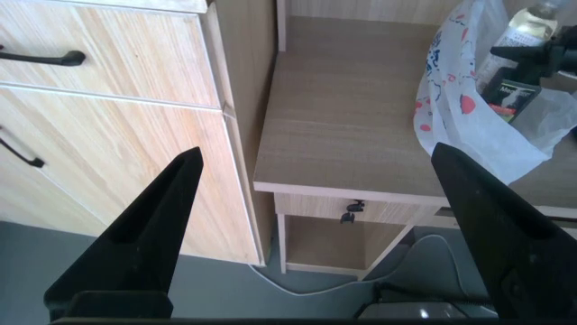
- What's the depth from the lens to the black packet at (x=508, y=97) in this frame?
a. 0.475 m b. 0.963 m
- a
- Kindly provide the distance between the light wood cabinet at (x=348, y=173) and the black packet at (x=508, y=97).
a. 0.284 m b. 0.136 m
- a
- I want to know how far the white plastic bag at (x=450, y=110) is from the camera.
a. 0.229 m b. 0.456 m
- b
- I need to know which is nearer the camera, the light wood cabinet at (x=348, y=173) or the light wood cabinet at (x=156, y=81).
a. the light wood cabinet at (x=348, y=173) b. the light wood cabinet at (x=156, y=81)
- b
